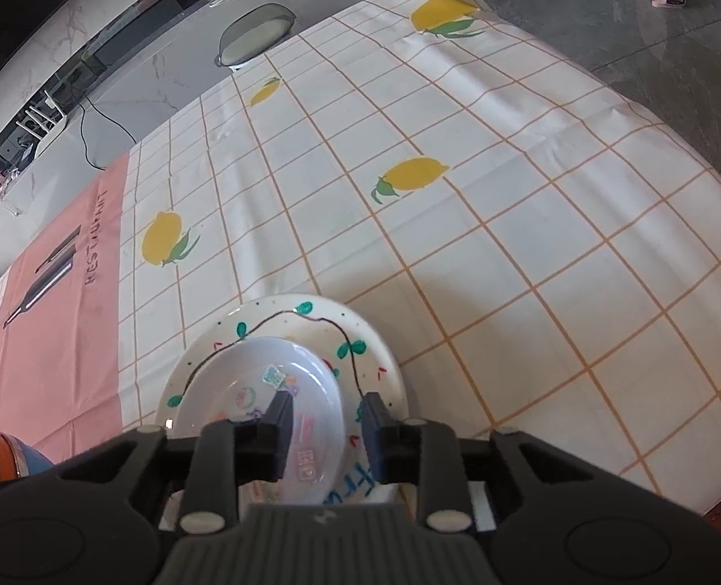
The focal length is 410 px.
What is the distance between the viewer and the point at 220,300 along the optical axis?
26.3 cm

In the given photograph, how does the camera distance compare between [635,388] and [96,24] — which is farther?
[96,24]

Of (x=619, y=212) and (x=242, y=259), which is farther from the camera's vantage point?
(x=242, y=259)

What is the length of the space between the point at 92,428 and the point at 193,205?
20.0cm

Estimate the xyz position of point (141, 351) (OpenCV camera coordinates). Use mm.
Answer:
(-155, 42, 270)

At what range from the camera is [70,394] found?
281mm

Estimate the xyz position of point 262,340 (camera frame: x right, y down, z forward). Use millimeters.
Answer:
(-45, 22, 189)

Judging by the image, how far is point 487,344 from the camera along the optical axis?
7.32 inches

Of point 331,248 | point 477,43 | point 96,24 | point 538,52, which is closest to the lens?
point 331,248

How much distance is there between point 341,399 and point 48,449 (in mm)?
283

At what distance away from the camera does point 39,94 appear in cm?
117.6

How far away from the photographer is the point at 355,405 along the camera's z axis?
164 millimetres

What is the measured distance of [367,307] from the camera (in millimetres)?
220

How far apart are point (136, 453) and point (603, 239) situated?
0.212m

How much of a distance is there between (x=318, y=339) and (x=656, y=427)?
0.156m

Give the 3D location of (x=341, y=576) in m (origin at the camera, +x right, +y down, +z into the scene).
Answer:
(-0.002, 0.036, 0.045)

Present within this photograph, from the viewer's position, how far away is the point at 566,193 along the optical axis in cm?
20.7

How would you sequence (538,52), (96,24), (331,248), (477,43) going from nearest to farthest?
(331,248) < (538,52) < (477,43) < (96,24)

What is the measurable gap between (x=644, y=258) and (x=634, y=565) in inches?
6.89

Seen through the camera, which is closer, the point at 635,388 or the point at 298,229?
the point at 635,388

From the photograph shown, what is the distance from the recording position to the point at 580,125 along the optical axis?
0.222 metres

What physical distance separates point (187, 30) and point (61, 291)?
1.170 meters

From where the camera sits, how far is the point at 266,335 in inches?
8.09
